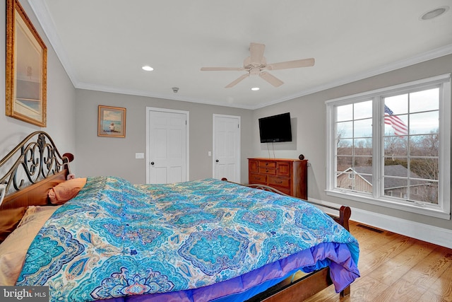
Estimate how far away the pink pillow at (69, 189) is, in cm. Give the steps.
Endpoints: (49, 201), (86, 178)
True span ≈ 37.0 cm
Apparent span = √((86 − 49)² + (201 − 178)²) = 44 px
Focal length ≈ 210 px
Distance from the camera = focal length × true span ÷ apparent span = 210 × 37.0 ÷ 44 = 176.6 cm
